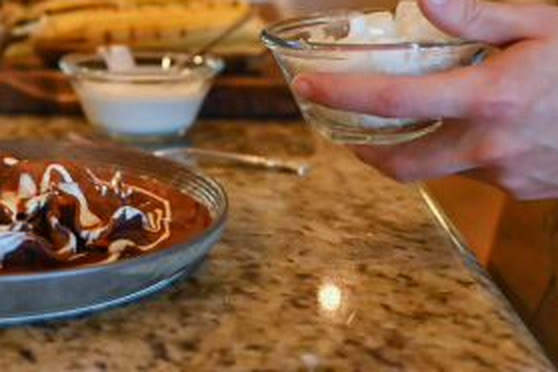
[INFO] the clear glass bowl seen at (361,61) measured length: 10.9 centimetres.
